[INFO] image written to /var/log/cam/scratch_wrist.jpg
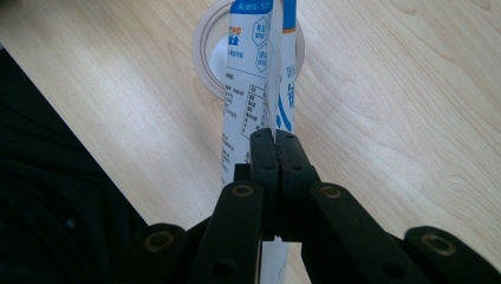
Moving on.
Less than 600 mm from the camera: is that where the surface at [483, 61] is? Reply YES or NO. YES.
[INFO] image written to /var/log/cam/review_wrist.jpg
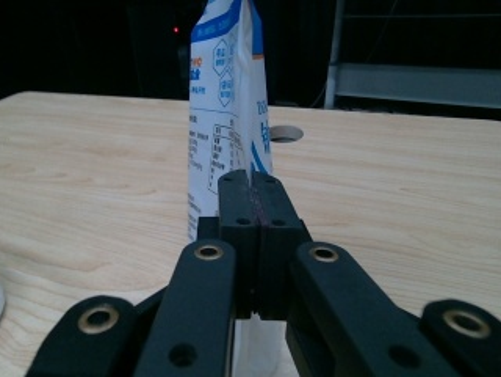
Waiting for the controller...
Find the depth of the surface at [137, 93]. 1543 mm.
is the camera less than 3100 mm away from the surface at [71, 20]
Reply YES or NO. YES.
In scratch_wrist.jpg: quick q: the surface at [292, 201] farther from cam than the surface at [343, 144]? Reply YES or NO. NO.
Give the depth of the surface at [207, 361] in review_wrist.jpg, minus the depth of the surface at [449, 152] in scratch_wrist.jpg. -225 mm.
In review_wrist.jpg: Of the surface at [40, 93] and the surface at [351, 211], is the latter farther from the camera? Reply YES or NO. NO.
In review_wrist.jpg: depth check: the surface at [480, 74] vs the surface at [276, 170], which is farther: The surface at [480, 74].
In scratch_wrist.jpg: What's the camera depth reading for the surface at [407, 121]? 271 mm.
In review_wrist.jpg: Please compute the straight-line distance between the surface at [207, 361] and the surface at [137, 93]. 1653 mm.
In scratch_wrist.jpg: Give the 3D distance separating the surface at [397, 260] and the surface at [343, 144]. 234 mm.
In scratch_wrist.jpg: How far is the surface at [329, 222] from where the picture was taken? 61 mm.
